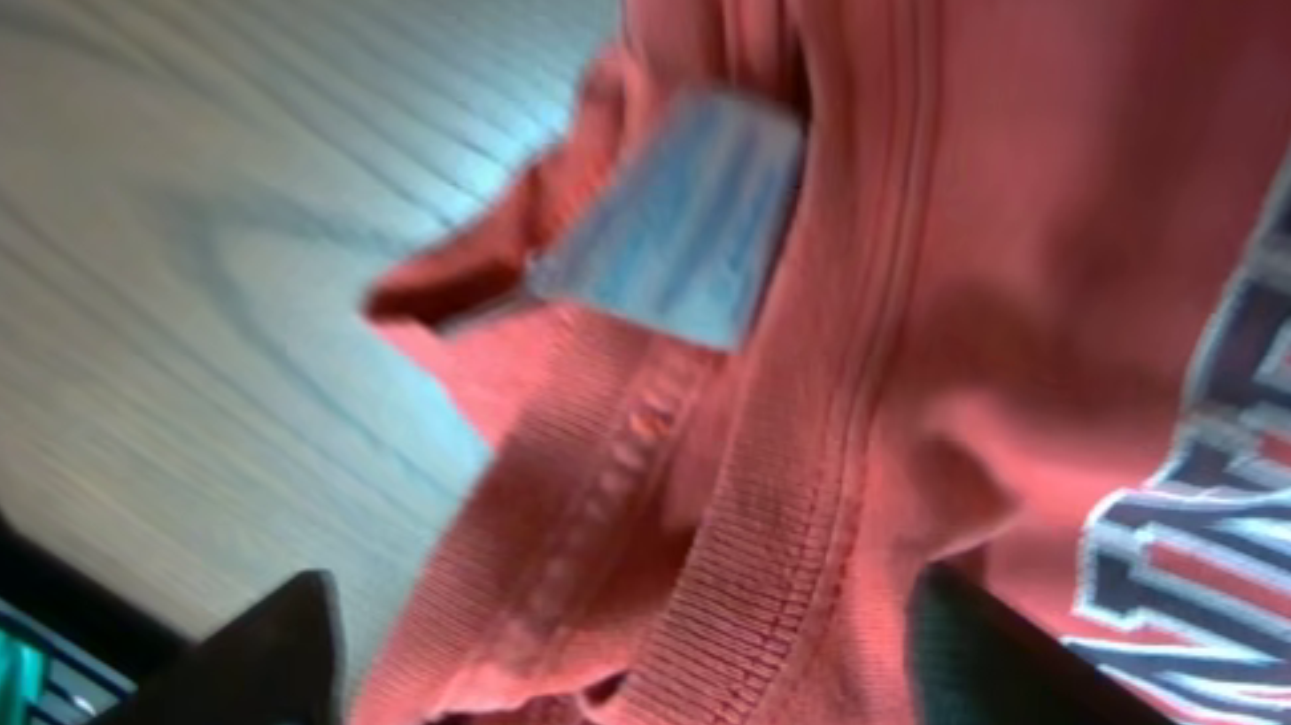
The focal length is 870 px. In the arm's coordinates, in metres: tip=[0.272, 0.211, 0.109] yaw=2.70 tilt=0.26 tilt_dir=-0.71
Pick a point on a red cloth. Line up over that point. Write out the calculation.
Red cloth: at (1095, 354)
Where the gripper would land: (665, 510)
Offset right in the picture ≈ 0.053 m
Offset up in the picture ≈ 0.023 m
Picture right, in the arm's axes = (cos(yaw), sin(yaw)) = (cos(2.70), sin(2.70)) = (-0.904, 0.427)
Picture up, in the arm's axes = (-sin(yaw), cos(yaw)) = (-0.427, -0.904)
Move = offset right × picture right + offset up × picture up = 0.053 × (-0.904, 0.427) + 0.023 × (-0.427, -0.904) = (-0.058, 0.002) m
Target = tip + move = (0.272, 0.211) + (-0.058, 0.002) = (0.214, 0.213) m
Length of the move = √((-0.058)² + 0.002²) = 0.058 m
Lined up to begin with (within 0.02 m)? 0.058 ≥ 0.02, so no
